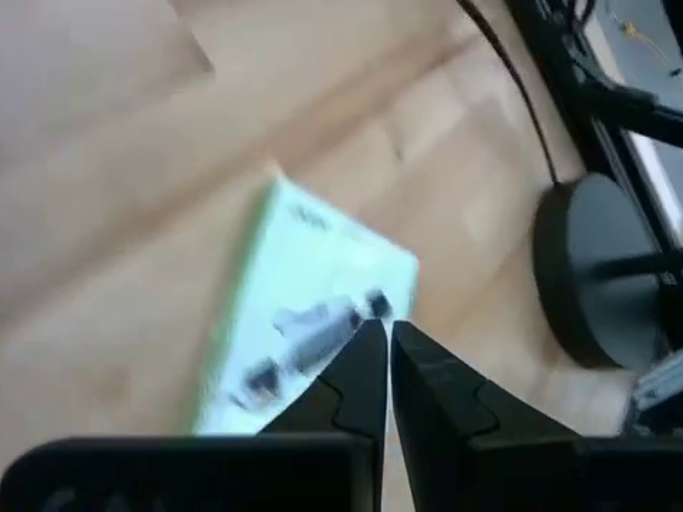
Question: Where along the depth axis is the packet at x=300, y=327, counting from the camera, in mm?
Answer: It's roughly 181 mm from the lens.

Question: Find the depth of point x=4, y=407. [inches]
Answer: Point x=4, y=407 sits about 5.3 in away.

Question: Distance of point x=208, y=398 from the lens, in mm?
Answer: About 157 mm.

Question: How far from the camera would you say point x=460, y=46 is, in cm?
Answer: That's 31.1 cm.

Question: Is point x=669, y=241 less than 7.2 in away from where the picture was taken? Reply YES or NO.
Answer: NO.

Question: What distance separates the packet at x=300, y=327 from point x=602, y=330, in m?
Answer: The distance is about 0.239 m.

